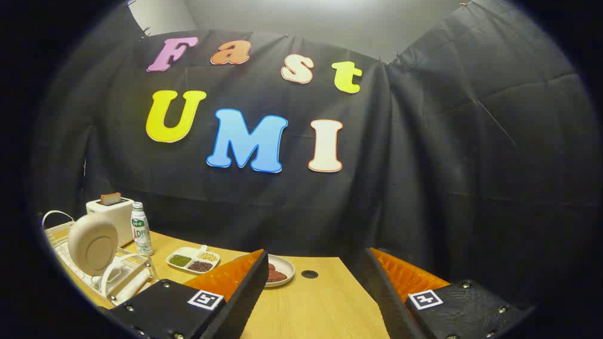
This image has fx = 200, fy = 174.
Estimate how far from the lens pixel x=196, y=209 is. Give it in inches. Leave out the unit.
28.5
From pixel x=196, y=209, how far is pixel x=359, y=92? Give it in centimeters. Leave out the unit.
110.4
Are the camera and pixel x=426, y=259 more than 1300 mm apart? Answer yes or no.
No
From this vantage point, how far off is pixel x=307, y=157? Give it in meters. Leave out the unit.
0.887
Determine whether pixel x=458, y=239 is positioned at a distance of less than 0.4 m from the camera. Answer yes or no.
No
